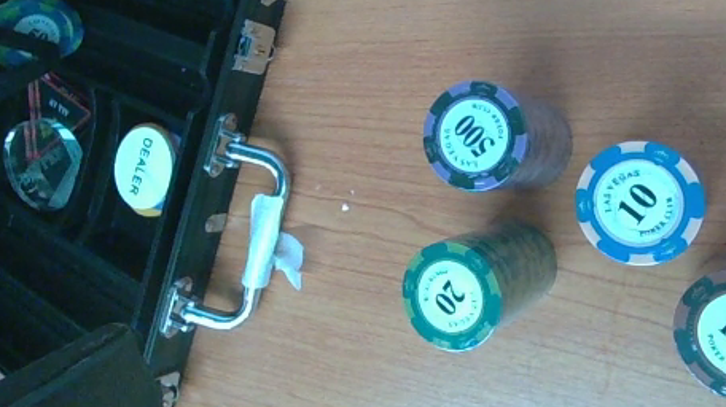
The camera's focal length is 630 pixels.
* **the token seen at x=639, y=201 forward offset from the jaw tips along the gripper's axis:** 10.0 centimeters
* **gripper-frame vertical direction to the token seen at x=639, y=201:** Down
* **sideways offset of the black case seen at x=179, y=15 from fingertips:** Left: 16.1 centimeters
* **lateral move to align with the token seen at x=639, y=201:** Right: 6.2 centimeters
